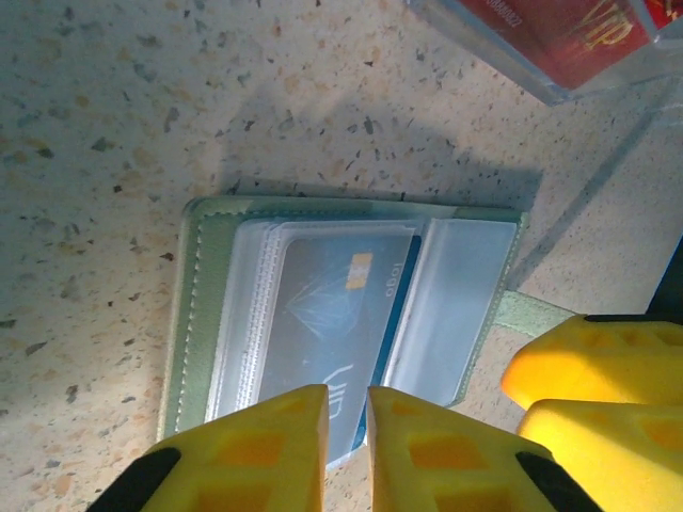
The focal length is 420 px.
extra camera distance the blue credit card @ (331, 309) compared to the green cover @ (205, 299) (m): 0.025
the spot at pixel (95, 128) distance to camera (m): 0.074
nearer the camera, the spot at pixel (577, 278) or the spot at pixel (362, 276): spot at pixel (362, 276)
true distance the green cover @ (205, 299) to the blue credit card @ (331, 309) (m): 0.038
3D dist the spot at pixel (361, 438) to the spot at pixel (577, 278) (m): 0.221
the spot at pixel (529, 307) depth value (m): 0.209
